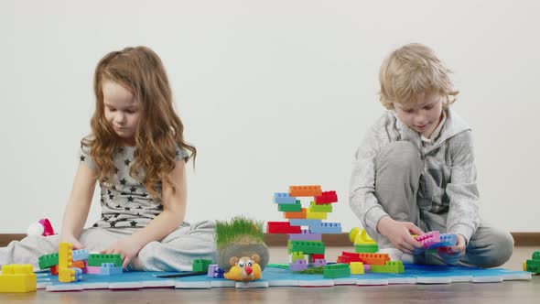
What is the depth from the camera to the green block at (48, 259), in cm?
224.5
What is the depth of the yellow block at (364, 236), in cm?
264.0
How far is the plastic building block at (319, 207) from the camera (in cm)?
238.1
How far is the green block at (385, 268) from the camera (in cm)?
227.0
